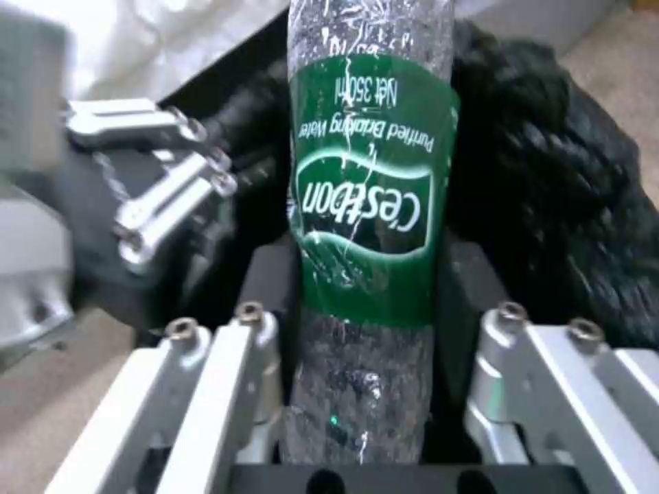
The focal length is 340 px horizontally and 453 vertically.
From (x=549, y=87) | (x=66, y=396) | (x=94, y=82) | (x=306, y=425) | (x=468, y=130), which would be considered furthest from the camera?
(x=66, y=396)

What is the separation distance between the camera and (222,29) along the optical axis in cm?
43.1

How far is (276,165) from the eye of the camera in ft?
0.590

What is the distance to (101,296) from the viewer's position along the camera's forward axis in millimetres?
129

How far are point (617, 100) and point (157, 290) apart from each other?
816mm

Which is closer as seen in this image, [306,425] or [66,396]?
[306,425]

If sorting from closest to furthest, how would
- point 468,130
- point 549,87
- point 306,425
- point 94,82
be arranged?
point 306,425 < point 549,87 < point 468,130 < point 94,82

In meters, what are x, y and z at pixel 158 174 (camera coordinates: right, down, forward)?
(-0.078, -0.025, 0.151)

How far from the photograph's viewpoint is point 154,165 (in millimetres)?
154

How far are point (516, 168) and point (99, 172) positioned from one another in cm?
18.6

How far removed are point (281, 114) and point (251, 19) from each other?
32.1 cm

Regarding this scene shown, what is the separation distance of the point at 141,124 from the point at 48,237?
59mm

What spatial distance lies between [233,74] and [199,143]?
0.373m

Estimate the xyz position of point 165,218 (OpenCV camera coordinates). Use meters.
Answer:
(-0.066, -0.009, 0.134)

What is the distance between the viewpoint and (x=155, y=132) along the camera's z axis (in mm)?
163

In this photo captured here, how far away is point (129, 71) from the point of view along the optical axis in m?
0.402

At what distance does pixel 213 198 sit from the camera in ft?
0.492

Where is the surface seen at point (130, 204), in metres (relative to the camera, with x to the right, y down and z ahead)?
(-0.079, -0.013, 0.132)

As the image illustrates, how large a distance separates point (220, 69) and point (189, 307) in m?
0.418

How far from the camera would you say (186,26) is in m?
0.408

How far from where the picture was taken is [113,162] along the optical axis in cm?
14.7

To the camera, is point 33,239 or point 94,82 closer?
point 33,239

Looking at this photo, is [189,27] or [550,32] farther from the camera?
[550,32]
